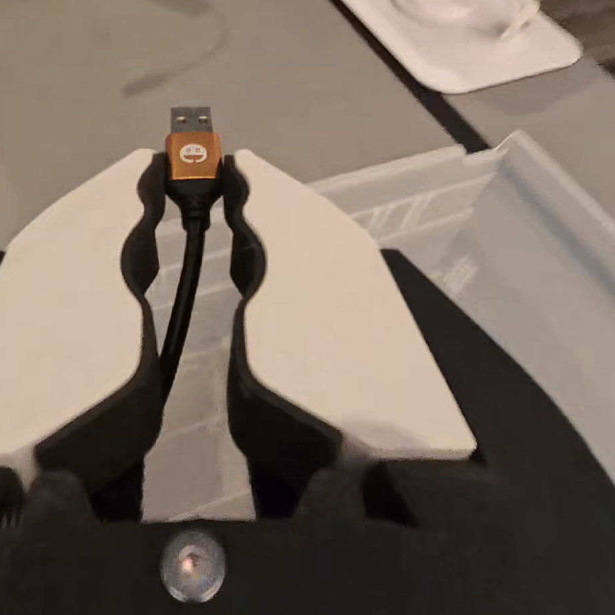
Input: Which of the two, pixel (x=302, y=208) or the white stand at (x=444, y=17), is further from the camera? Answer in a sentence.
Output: The farther one is the white stand at (x=444, y=17).
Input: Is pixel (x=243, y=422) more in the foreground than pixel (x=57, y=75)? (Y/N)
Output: Y
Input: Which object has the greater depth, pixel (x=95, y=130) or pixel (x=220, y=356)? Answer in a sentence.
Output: Pixel (x=95, y=130) is farther.
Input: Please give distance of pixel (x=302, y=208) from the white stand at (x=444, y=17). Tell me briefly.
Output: Around 18 in, point to point.
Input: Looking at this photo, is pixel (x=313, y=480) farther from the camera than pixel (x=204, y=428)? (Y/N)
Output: N
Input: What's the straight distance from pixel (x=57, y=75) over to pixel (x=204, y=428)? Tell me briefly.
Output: approx 11 in
